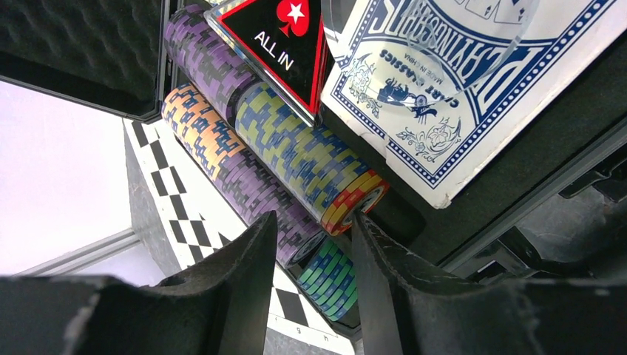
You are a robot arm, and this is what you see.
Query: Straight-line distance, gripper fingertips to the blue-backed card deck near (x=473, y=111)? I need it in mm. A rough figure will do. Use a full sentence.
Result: The gap from the gripper tips to the blue-backed card deck near (x=473, y=111) is around 82 mm.
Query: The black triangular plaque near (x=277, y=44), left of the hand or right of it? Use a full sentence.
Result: Compared with the jaws, the black triangular plaque near (x=277, y=44) is off to the left.
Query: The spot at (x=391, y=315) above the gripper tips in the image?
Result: No.
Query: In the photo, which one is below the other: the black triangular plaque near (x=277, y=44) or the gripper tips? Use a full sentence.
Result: In the photo, the gripper tips are below the black triangular plaque near (x=277, y=44).
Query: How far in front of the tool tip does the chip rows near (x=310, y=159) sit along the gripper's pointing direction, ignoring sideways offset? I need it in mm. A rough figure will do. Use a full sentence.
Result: The forward offset of the chip rows near (x=310, y=159) from the gripper's fingertips along the approach axis is 13 mm.
